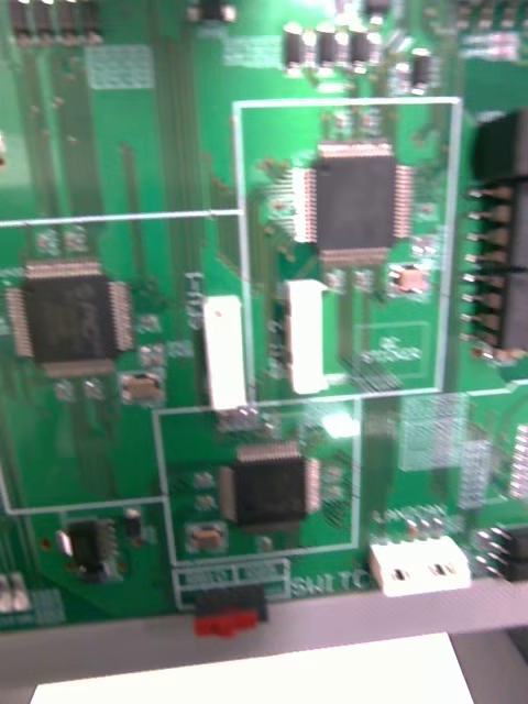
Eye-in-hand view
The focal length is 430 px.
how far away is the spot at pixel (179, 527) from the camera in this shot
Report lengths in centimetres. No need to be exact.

The camera is 6 centimetres from the spot at pixel (179, 527).

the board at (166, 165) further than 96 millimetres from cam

no

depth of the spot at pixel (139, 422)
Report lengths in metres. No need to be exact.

That's 0.06 metres.

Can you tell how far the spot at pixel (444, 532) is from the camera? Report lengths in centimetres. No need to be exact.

Roughly 7 centimetres.

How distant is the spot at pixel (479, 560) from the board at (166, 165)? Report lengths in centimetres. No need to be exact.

About 7 centimetres apart.

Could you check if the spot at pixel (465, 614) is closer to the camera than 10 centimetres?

yes

